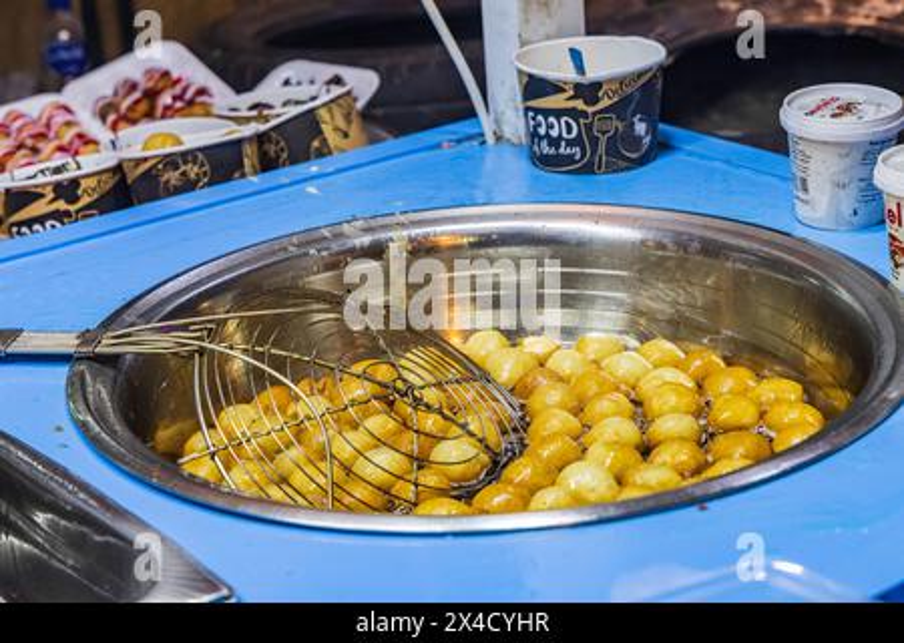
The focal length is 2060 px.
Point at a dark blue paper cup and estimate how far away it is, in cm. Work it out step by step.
Position in the image: (591, 103)
Edge pixels: (527, 127), (661, 77)
Size in pixels = √((661 - 527)² + (127 - 77)²) = 143 px
Actual size ≈ 11.1 cm
Depth = focal length × actual size / size in pixels = 2060 × 11.1 / 143 = 159.9 cm
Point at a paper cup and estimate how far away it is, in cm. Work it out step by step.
Position in the image: (298, 123)
Edge pixels: (217, 115), (362, 127)
Size in pixels = √((362 - 217)² + (127 - 115)²) = 145 px
Actual size ≈ 12.7 cm
Depth = focal length × actual size / size in pixels = 2060 × 12.7 / 145 = 180.4 cm
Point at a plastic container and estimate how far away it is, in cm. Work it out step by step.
Position in the image: (135, 73)
Edge pixels: (63, 89), (211, 71)
Size in pixels = √((211 - 63)² + (89 - 71)²) = 149 px
Actual size ≈ 14.9 cm
Depth = focal length × actual size / size in pixels = 2060 × 14.9 / 149 = 206.0 cm
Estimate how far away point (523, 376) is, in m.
1.483
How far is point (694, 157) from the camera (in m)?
1.627
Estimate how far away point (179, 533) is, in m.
1.226
